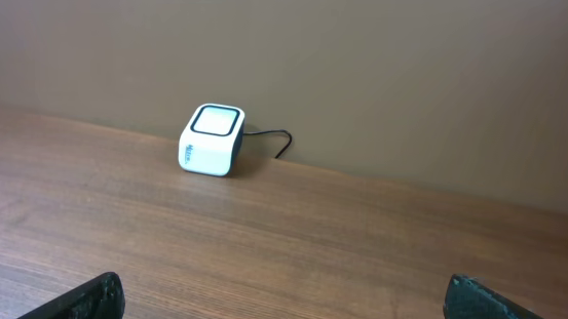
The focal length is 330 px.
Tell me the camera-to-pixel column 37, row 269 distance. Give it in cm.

Close to 32.9 cm.

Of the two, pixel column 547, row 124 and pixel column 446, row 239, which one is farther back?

Pixel column 547, row 124 sits farther back.

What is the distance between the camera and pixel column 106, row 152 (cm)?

I'd say 58.8 cm.

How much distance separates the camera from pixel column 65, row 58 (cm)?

67.8 cm or so.

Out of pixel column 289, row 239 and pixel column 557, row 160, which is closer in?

Pixel column 289, row 239 is nearer the lens.

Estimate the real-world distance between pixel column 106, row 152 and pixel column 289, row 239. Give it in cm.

I get 37.8 cm.

